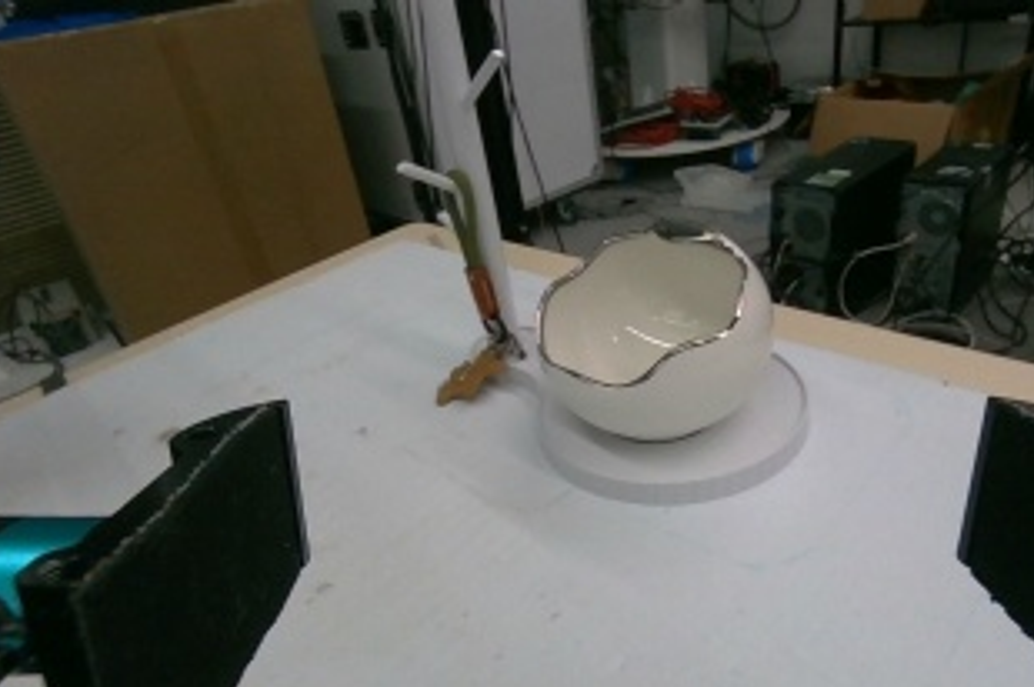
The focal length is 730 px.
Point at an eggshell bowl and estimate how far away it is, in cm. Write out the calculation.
Pixel: (655, 318)
Endpoints: (542, 336), (772, 336)
Apparent span = 772 - 542 = 230 px
Physical span ≈ 12.8 cm
Depth = focal length · physical span / apparent span = 730 · 12.8 / 230 = 40.6 cm
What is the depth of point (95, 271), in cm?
176.3
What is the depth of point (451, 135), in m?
0.448
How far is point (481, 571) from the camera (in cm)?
37.3
